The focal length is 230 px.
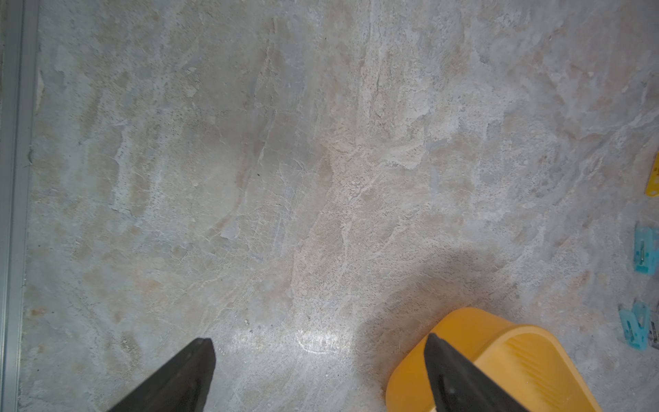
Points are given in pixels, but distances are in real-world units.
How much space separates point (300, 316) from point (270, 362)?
47mm

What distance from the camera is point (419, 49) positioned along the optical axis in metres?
0.218

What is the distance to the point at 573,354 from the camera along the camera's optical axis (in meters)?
0.284

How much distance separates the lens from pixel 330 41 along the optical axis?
0.202m

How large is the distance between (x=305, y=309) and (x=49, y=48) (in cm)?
27.1

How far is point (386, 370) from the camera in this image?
0.236 m

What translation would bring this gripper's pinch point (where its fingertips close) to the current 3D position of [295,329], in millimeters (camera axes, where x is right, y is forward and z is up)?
(-25, 119, -51)

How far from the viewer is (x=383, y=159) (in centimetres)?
22.0

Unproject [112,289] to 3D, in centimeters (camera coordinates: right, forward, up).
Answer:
(-16.8, 18.5, -5.7)

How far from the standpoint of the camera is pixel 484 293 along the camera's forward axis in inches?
9.93

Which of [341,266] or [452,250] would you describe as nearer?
[341,266]

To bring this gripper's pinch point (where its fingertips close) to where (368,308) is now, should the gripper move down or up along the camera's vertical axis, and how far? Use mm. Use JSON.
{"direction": "down", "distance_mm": 37}

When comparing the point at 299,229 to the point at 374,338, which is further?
the point at 374,338

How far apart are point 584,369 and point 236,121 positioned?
48.6cm

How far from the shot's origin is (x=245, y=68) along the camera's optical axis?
19.1 centimetres

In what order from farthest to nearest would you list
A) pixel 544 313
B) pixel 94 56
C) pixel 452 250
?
pixel 544 313
pixel 452 250
pixel 94 56

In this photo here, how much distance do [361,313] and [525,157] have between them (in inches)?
9.32

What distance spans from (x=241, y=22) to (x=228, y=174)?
11.6 centimetres

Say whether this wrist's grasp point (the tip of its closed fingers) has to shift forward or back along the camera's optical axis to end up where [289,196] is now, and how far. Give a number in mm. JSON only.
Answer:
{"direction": "forward", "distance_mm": 110}

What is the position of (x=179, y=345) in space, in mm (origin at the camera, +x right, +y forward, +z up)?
(-122, 197, -106)

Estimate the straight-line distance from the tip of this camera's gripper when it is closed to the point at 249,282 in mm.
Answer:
126

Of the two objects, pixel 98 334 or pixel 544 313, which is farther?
pixel 544 313

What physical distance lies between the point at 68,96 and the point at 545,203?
0.453 m

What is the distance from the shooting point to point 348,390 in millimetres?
229

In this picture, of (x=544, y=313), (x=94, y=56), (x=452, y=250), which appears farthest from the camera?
(x=544, y=313)

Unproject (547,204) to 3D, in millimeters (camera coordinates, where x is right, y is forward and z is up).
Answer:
(255, 259, 10)

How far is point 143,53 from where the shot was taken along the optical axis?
0.580ft
